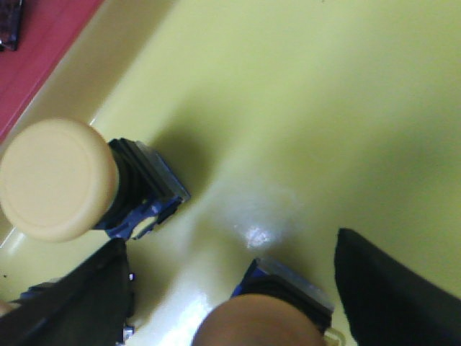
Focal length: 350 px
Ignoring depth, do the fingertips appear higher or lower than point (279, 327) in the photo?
The fingertips are higher in the photo.
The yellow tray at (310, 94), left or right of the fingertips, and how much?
About 4 cm to the right.
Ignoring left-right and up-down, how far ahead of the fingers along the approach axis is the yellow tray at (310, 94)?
8 cm more.
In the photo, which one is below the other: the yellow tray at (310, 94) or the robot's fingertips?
In the photo, the robot's fingertips are below the yellow tray at (310, 94).
